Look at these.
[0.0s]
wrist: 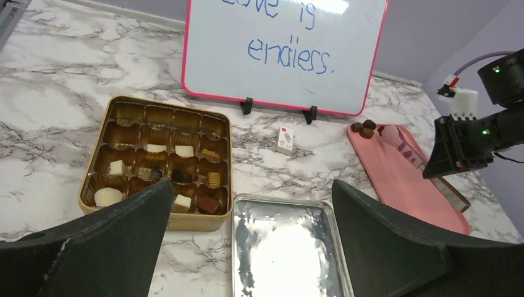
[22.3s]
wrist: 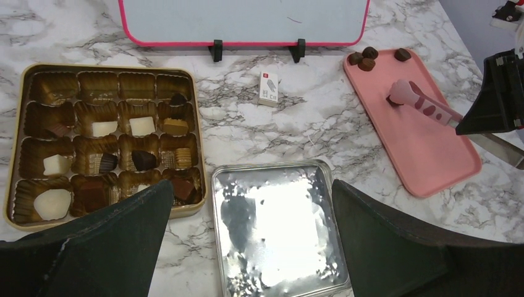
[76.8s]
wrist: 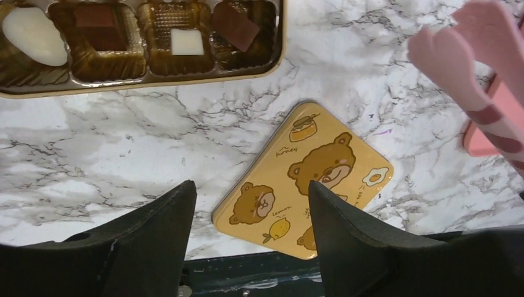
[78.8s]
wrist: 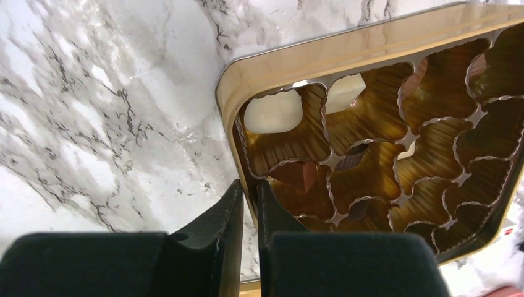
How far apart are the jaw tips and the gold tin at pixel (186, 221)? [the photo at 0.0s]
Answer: Approx. 231 mm.
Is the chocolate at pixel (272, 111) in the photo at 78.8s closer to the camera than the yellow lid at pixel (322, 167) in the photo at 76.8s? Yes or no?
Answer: Yes.
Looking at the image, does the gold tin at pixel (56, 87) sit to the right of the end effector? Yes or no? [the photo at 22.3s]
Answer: No.
